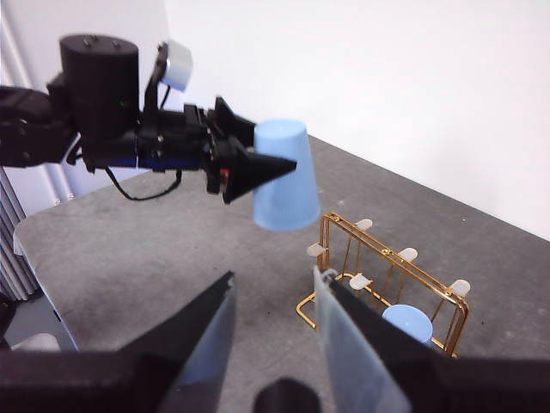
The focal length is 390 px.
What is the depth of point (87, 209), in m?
0.850
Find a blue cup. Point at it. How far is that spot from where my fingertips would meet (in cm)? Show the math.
Where the fingertips would meet: pixel (284, 298), depth ≈ 12.3 cm
Blue cup: pixel (285, 206), depth ≈ 42.8 cm
Forward = object depth − fingertip depth = 42.8 − 12.3 = 30.5 cm
Right of the fingertips ≈ 0.3 cm
Down from the fingertips ≈ -2.9 cm
Straight-line distance = √(forward² + right² + down²) = √(30.5² + 0.3² + (-2.9)²) = 30.6 cm
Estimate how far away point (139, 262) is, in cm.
72.1
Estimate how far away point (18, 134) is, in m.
0.338
